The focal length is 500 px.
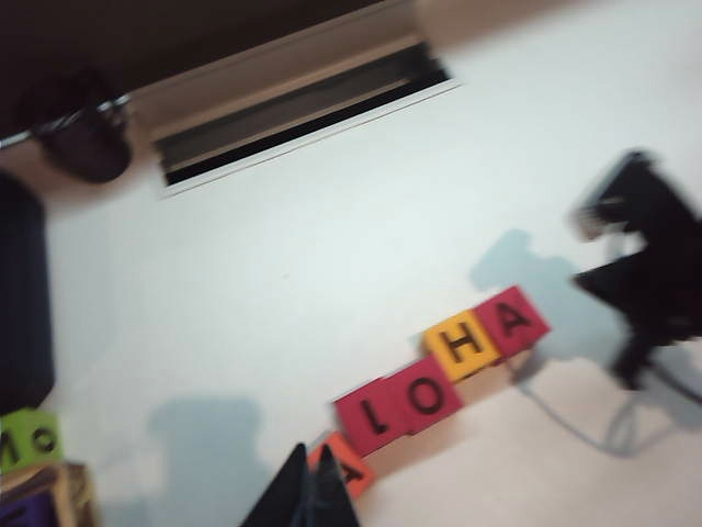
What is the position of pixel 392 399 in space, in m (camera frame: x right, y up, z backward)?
(0.028, -0.117, -0.435)

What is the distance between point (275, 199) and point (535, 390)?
1.139ft

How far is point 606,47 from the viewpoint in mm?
634

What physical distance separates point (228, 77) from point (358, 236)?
0.861 feet

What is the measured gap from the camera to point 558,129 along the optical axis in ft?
1.939

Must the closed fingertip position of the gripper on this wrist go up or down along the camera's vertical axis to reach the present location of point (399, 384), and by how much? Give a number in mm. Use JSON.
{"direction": "down", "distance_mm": 68}

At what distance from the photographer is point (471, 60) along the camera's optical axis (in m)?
0.642

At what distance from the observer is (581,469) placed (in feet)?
1.466

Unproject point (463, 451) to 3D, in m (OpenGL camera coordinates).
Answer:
(0.095, -0.172, -0.460)

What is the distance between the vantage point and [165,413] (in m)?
0.493

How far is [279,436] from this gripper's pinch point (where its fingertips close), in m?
0.408

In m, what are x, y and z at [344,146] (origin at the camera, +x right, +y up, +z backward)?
(-0.019, 0.144, -0.604)

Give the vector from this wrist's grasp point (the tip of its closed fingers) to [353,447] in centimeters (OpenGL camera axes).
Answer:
(0.4, -11.7, -32.9)

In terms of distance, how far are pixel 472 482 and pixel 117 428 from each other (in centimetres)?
34.2

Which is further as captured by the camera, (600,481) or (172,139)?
(172,139)

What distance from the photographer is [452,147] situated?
0.592 meters

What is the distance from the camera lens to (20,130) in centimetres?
62.5

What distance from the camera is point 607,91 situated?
60.7cm

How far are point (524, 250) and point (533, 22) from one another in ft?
1.098

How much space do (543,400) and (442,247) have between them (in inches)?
7.18

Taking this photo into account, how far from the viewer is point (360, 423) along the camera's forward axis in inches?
16.89

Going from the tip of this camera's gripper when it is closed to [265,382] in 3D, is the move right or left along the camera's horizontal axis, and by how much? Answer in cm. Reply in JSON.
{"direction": "left", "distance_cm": 8.5}

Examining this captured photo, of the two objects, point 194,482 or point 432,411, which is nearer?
point 432,411

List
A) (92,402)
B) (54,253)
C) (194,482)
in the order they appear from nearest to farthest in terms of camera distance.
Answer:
(194,482), (92,402), (54,253)

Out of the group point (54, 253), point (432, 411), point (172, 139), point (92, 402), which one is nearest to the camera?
point (432, 411)

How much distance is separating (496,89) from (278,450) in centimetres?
48.8

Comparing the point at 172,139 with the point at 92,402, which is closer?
the point at 92,402
